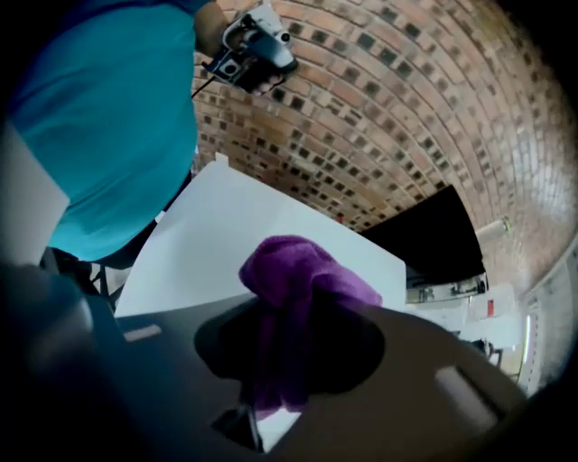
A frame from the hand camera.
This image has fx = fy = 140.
Question: Of the spot at (209, 239) and the spot at (397, 152), which has the smaller depth?
Answer: spot at (209, 239)

Question: Pick the nearer of the spot at (297, 217) and the spot at (256, 232).
Answer: spot at (256, 232)

Question: Is the gap between the camera and the spot at (370, 143) smaller than 900 millimeters?
Answer: Yes.

Question: Looking at this photo, what's the depth of the spot at (171, 233)? (Unit: millimetres) Just the number.
Answer: 230

Question: How far back from the lens is the spot at (246, 102)? (Unit: millimetres) Just the number.
Answer: 431

